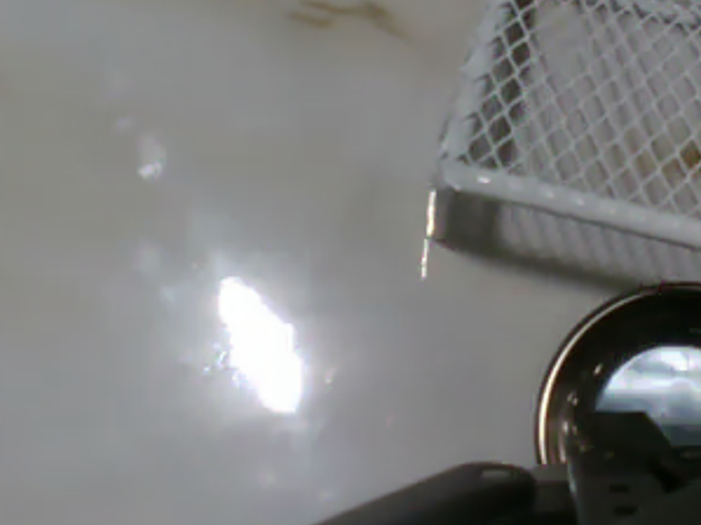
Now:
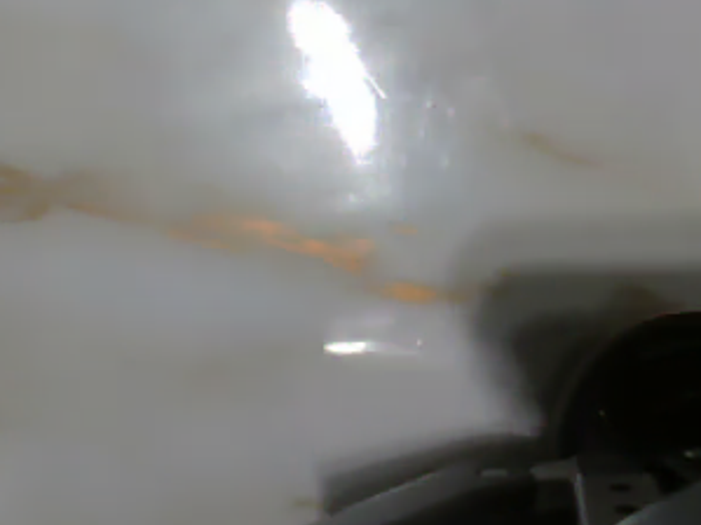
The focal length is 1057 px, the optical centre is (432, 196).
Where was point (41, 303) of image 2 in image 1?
out of view
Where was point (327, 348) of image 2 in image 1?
out of view
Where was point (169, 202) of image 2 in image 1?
out of view
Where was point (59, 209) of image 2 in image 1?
out of view
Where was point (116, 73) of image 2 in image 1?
out of view
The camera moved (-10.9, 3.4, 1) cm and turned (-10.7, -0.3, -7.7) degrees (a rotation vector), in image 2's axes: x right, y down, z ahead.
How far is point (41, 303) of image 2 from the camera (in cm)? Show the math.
In image 1: out of view, so can't triangulate
Estimated depth: about 21.1 cm
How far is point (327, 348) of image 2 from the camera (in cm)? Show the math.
In image 1: out of view, so can't triangulate
Estimated depth: about 21.3 cm
